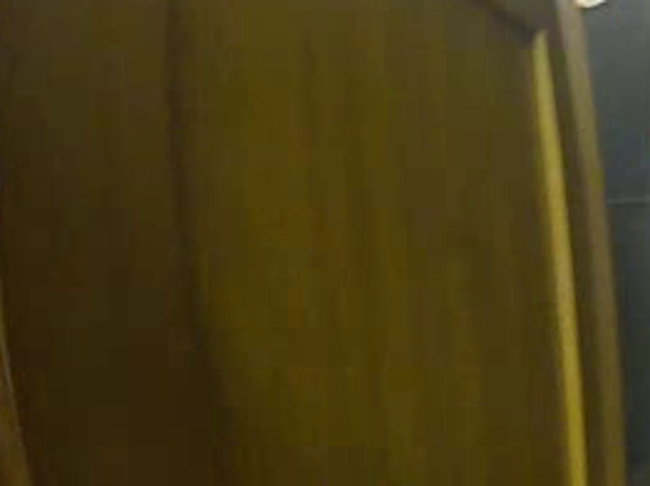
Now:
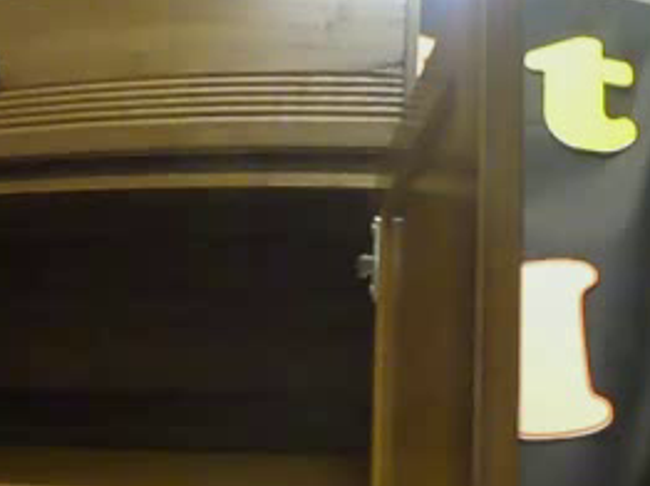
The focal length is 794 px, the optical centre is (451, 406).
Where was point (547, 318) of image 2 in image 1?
out of view
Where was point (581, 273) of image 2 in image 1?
out of view
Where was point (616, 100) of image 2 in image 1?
out of view
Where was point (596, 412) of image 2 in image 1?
out of view
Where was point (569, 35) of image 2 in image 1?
out of view
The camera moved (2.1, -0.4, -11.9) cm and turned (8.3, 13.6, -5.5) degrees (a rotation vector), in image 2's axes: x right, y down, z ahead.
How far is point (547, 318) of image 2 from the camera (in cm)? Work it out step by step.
Same point in image 1: out of view, so can't triangulate
Depth ≈ 127.4 cm
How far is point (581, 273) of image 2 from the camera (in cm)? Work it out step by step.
Same point in image 1: out of view, so can't triangulate
Depth ≈ 128.8 cm
